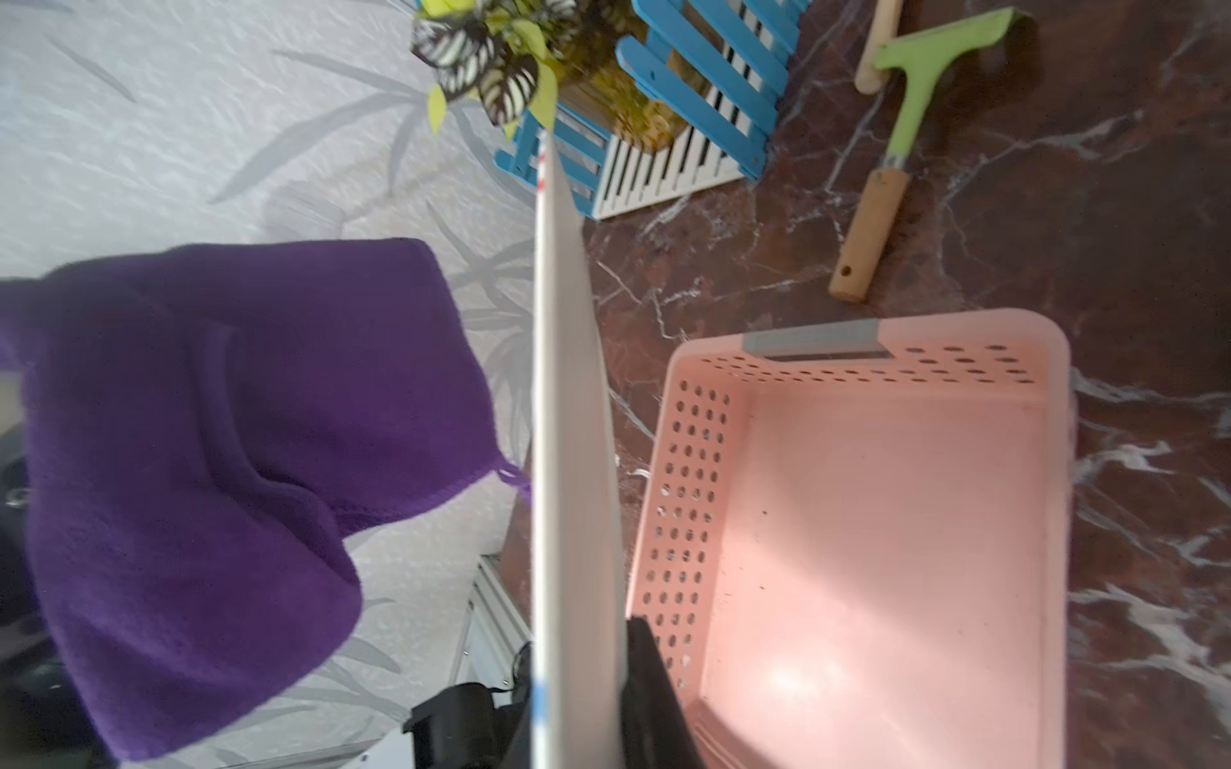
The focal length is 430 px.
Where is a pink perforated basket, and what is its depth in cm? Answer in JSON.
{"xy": [848, 586], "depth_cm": 27.0}
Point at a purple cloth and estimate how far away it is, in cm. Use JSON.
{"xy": [258, 398], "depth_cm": 14.8}
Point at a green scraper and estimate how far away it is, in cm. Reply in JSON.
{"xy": [925, 52], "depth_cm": 26.8}
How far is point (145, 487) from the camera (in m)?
0.127
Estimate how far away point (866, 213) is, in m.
0.285
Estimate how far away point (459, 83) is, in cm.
34.1
